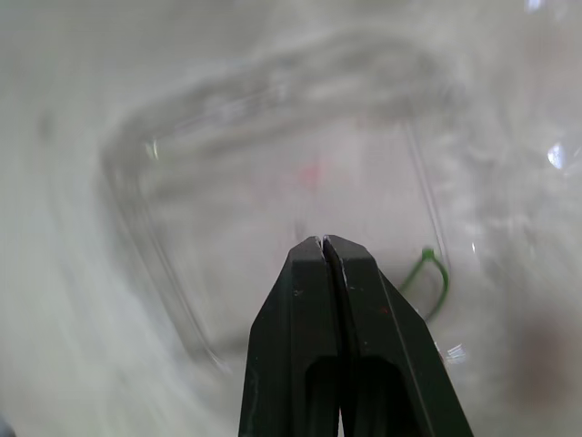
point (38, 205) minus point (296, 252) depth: 5.2 centimeters
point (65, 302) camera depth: 14.6 centimeters
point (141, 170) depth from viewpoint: 13.6 centimeters
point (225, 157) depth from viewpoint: 13.5 centimeters
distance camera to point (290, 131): 13.3 centimeters
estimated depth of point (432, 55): 12.4 centimeters
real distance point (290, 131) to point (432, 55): 5.7 centimeters
